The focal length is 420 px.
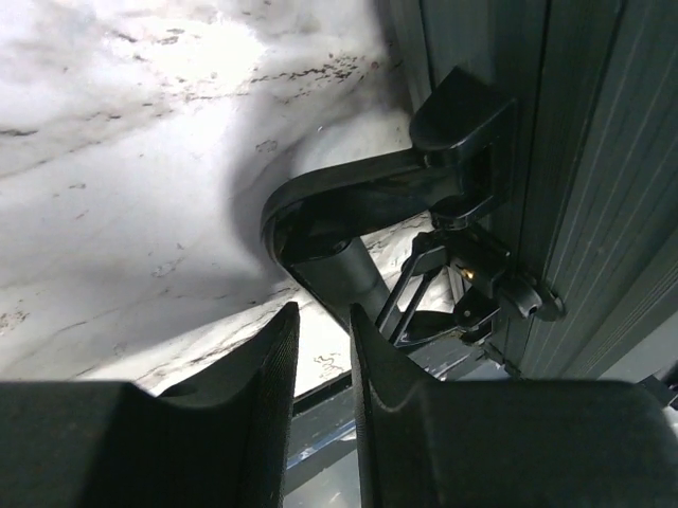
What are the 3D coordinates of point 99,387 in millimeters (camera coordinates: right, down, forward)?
(-20, 11, 34)

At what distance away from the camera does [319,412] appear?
0.269 m

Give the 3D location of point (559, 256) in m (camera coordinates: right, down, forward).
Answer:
(0.059, -0.001, 0.113)

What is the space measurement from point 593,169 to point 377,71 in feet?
0.212

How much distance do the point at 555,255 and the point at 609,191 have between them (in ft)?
0.119

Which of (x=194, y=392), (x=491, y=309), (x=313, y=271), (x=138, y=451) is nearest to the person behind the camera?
(x=138, y=451)

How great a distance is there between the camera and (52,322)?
4.05 inches

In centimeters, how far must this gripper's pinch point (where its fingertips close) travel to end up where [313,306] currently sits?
2.8

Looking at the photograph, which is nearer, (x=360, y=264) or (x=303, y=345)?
(x=360, y=264)

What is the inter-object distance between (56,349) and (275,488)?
0.068m

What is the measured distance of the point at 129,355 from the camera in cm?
12.7

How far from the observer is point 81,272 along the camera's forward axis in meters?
0.099

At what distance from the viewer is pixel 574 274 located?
0.373 feet

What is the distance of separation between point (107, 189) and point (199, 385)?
0.159ft

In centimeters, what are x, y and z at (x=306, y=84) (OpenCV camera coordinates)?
(-0.9, -4.5, 10.5)

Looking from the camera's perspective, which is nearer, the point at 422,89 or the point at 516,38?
the point at 516,38

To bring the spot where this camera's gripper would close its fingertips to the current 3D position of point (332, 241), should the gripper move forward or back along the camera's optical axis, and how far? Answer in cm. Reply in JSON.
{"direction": "back", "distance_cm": 3.5}

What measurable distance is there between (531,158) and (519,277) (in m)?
0.058

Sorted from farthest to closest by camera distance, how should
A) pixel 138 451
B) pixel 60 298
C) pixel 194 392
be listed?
1. pixel 60 298
2. pixel 194 392
3. pixel 138 451

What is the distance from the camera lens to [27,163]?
3.07 inches

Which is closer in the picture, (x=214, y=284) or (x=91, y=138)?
(x=91, y=138)

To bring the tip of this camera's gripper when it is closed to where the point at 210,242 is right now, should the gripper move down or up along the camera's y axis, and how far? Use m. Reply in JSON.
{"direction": "up", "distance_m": 0.023}

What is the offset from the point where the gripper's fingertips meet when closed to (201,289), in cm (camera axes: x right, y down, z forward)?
(-3.7, -0.9, -2.0)

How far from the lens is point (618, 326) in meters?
0.120

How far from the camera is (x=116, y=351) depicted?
0.403 ft

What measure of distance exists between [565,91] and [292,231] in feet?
0.225

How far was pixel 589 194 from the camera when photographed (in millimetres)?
86
